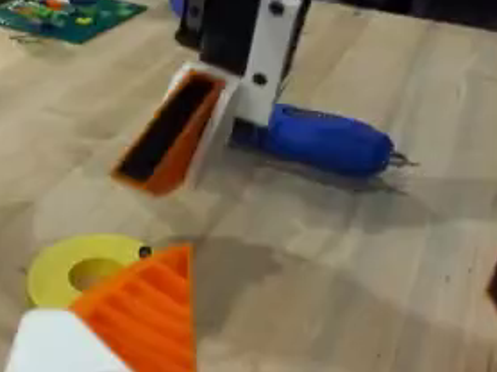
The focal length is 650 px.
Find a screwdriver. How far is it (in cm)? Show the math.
Position in the image: (331, 140)
Edges: (307, 165), (322, 111)
Size in the image = √((322 − 307)² + (165 − 111)²) = 56 px
True size ≈ 4.6 cm
Depth = focal length × true size / size in the image = 650 × 4.6 / 56 = 53.4 cm
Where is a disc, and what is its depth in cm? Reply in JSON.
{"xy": [86, 267], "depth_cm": 42.8}
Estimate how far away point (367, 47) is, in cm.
81.0
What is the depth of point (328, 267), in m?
0.455
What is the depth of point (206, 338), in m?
0.394
